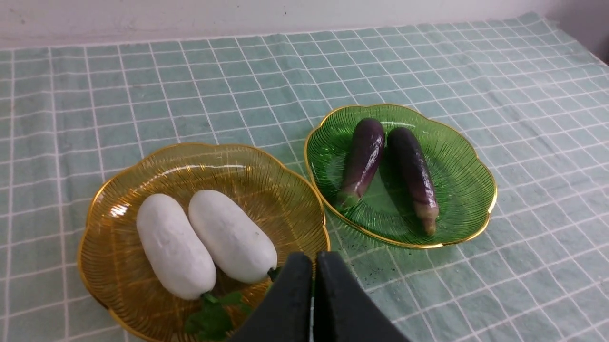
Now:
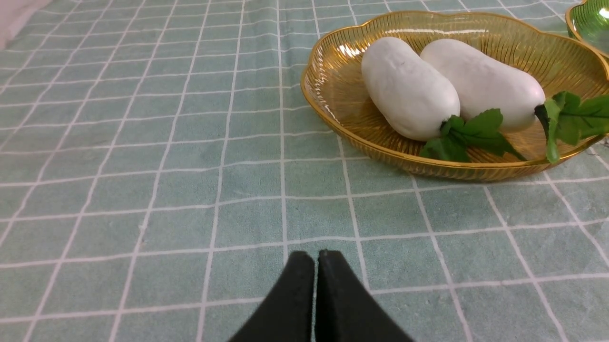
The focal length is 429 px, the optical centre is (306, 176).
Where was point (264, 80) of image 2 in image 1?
[44, 225]
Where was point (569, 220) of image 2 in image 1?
out of view
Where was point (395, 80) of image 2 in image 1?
[161, 259]
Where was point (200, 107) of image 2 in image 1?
out of view
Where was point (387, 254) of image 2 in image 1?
out of view
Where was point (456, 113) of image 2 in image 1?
[212, 285]
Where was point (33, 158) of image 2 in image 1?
out of view
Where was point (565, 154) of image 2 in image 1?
hidden
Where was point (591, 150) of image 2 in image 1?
hidden
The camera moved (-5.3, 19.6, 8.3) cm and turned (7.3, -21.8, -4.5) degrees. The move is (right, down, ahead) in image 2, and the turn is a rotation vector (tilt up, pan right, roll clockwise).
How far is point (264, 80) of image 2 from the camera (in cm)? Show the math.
Match in image 1: (44, 225)
Lens distortion: small
With the camera's turn undone = (44, 225) rotated by (-7.3, 21.8, 4.5) degrees = (226, 259)
Parallax in y = 259 − 80 = 179 px
Pixels from centre = 259 − 176 = 83 px
Depth = (focal length × move down − pixels from centre × move ahead) / parallax = (429 × 19.6 − 83 × 8.3) / 179 = (8408.4 − 688.9) / 179 = 7719.5 / 179 = 43.1 cm
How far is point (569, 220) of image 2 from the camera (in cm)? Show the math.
Match in image 1: out of view, so can't triangulate
Estimated depth ≈ 28.0 cm
